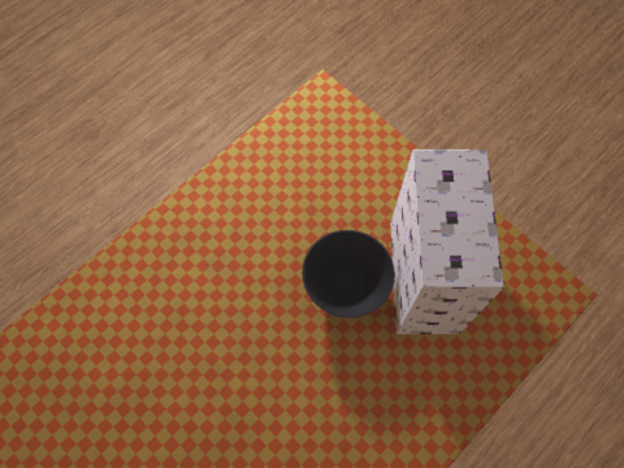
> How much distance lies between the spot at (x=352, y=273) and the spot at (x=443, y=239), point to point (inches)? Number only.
10
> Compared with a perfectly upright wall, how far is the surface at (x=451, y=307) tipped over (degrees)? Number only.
0
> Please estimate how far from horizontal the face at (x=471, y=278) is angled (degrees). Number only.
0
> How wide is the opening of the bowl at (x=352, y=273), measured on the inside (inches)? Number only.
5
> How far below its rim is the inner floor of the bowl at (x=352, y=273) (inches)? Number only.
2
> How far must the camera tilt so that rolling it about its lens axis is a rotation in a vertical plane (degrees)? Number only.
67
